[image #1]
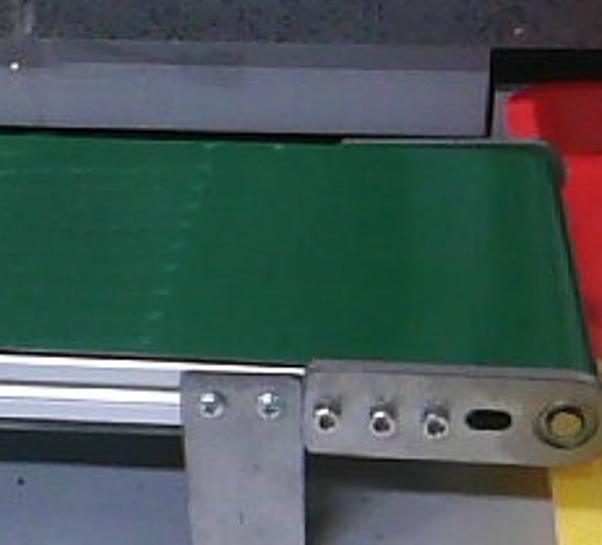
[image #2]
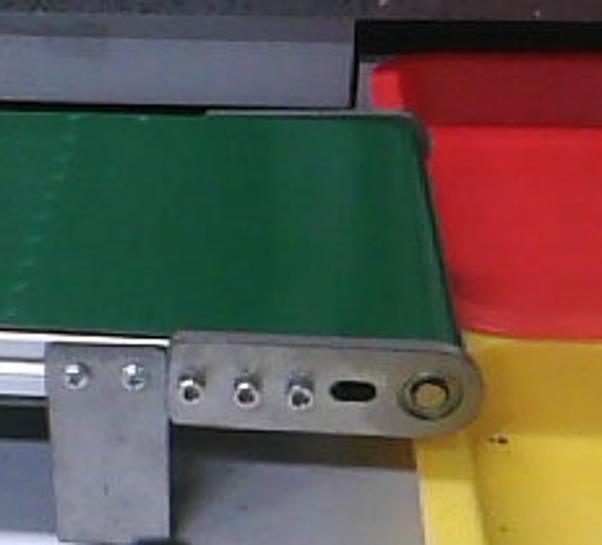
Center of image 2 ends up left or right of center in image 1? right
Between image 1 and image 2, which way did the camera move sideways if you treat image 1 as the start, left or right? right
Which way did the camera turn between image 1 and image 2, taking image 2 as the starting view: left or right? left
